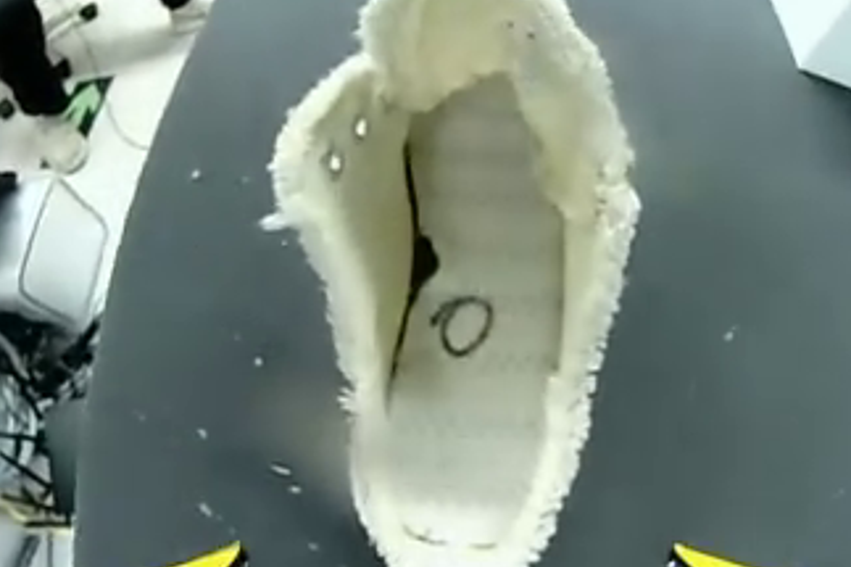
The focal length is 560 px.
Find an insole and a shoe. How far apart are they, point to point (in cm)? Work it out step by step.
Insole: pixel (480, 333), depth ≈ 21.5 cm
Shoe: pixel (451, 167), depth ≈ 23.5 cm
Gap in the image plane ≈ 7.6 cm
Depth gap = 23.5 − 21.5 = 2.0 cm
Straight-line distance = √(gap in the image plane² + depth gap²) = √(7.6² + 2.0²) = 7.9 cm
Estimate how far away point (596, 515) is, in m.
0.211
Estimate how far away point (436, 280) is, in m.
0.218
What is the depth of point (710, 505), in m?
0.214
